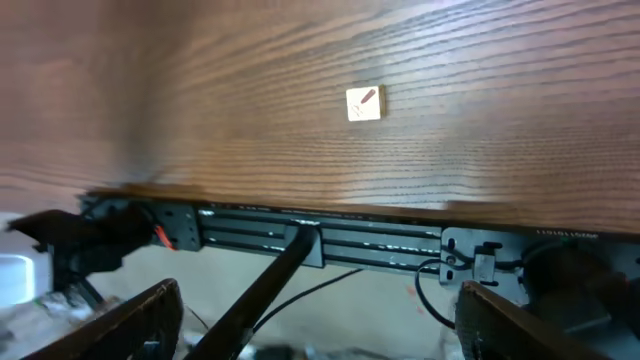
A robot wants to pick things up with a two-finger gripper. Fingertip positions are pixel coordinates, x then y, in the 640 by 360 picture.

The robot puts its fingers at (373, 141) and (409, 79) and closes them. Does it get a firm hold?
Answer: No

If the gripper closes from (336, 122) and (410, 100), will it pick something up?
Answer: Yes

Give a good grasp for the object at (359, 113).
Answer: [[343, 105], [396, 99]]

